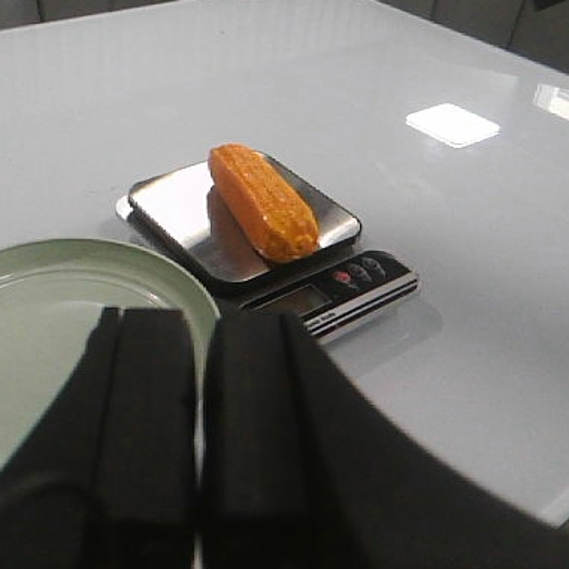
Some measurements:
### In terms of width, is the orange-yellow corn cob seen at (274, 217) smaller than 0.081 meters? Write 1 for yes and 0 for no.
1

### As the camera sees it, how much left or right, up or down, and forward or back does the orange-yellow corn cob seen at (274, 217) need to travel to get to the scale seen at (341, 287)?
right: 0.048 meters, down: 0.049 meters, forward: 0.023 meters

